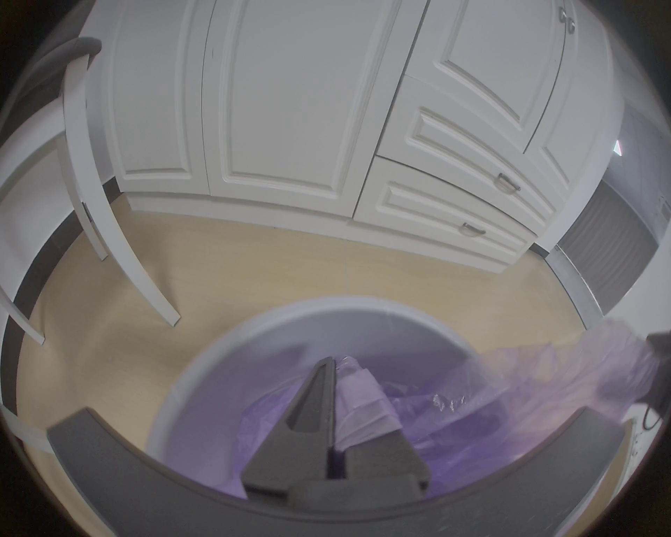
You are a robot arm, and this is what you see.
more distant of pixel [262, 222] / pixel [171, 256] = pixel [262, 222]
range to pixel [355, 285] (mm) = 448
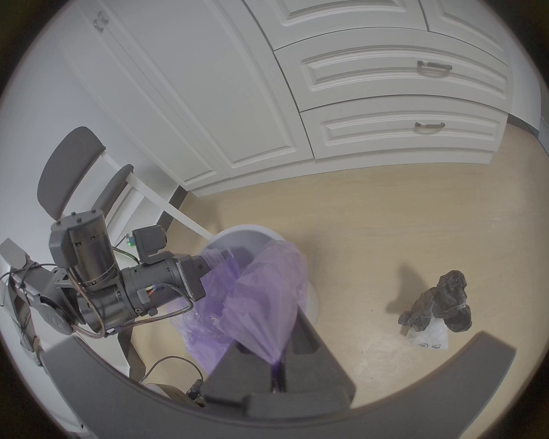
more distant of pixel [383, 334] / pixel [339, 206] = pixel [339, 206]
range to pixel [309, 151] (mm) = 485
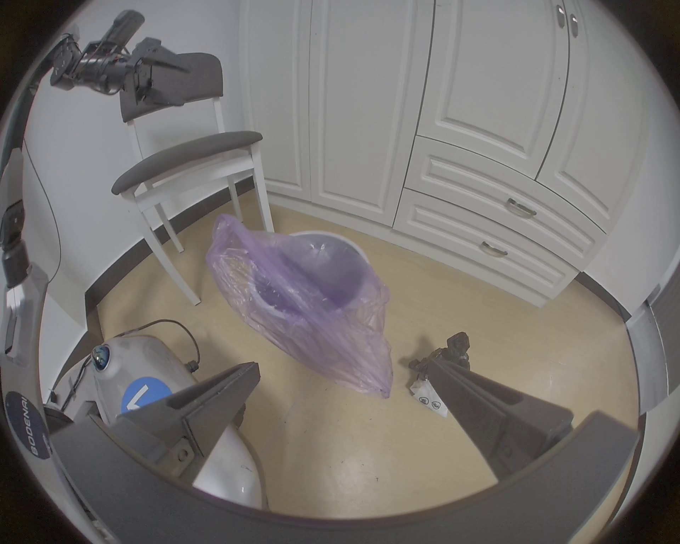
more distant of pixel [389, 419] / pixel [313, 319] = pixel [389, 419]
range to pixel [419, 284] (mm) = 642
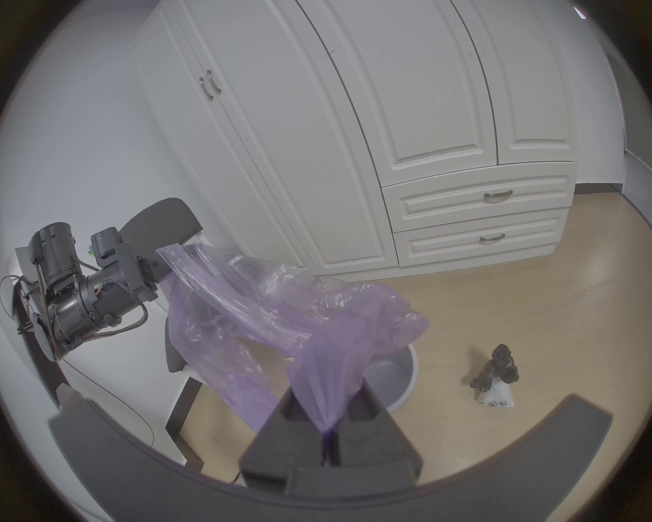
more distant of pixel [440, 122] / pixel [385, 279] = pixel [385, 279]
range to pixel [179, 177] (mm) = 691
